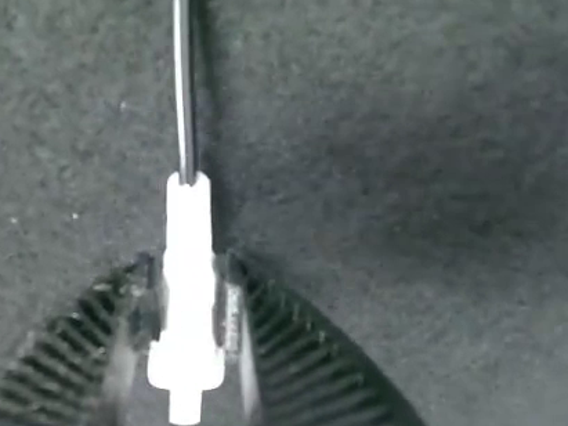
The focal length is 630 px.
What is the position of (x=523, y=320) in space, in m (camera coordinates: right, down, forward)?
(0.050, 0.023, 0.142)

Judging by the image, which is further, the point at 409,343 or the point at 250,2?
the point at 409,343

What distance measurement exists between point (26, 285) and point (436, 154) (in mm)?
88

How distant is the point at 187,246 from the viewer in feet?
0.381

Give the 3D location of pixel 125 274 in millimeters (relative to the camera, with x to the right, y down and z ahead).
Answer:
(-30, 12, 118)

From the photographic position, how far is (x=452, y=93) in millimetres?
111

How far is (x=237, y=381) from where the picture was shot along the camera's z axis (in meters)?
0.149

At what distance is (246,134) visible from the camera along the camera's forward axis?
114mm

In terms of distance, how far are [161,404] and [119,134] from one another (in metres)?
0.073

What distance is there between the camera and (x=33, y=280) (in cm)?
13.0

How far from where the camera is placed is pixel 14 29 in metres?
0.100

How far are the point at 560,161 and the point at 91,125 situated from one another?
0.085 m

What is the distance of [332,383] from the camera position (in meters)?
0.097

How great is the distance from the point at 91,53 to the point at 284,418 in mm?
66

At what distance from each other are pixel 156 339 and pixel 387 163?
0.181 feet

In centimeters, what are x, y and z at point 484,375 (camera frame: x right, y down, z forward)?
(4.5, 3.7, 15.1)

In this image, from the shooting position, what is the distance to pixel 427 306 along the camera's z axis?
13.8 cm

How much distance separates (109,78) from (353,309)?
7.0cm

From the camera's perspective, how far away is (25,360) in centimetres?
9.5

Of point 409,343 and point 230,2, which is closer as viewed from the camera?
point 230,2

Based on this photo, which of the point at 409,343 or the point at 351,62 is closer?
the point at 351,62
